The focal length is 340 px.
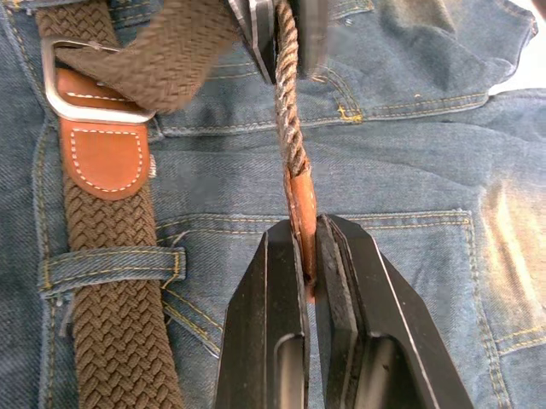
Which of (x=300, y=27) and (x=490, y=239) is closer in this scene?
(x=300, y=27)

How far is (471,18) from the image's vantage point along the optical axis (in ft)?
0.938

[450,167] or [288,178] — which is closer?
[288,178]

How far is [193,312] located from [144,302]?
0.023m

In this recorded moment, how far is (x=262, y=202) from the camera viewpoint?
0.535 feet

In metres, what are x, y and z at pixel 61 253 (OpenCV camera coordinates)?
(-0.073, 0.018, 0.115)

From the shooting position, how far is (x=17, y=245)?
0.369ft

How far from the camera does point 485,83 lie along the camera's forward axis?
253 mm

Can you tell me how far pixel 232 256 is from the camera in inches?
5.82

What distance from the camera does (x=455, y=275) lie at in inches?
7.73

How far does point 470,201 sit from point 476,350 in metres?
0.091

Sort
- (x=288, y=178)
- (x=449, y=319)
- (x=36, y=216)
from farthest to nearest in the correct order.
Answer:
(x=449, y=319), (x=36, y=216), (x=288, y=178)

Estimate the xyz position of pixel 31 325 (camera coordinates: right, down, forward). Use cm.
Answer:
(-7.9, 4.1, 10.9)

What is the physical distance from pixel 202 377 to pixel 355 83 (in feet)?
0.628

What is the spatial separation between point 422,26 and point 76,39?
24.2cm

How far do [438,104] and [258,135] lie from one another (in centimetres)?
14.2

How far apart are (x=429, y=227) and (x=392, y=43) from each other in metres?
0.138

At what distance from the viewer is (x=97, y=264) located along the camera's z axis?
11.3 centimetres

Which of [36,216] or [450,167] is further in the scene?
[450,167]

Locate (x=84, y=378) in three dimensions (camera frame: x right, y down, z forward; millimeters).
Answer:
(-57, 54, 100)

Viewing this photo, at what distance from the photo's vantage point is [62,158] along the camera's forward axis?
120mm

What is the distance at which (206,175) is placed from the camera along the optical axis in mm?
155

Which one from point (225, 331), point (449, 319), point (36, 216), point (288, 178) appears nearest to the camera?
point (225, 331)
